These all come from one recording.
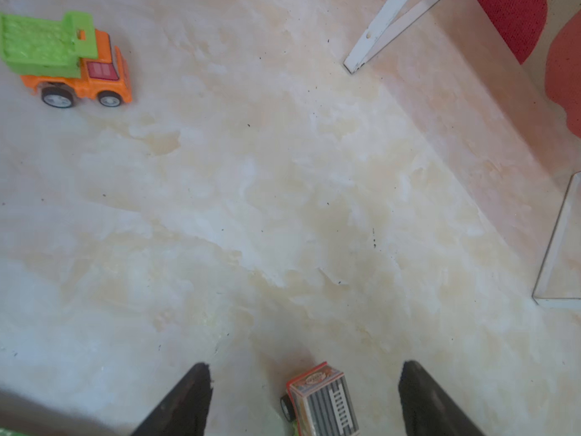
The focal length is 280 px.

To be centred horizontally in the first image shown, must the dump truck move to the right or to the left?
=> right
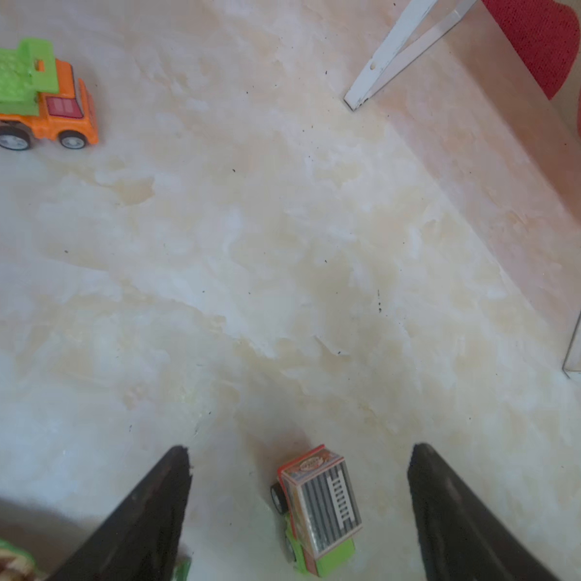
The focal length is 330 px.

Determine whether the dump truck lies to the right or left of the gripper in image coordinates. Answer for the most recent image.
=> left
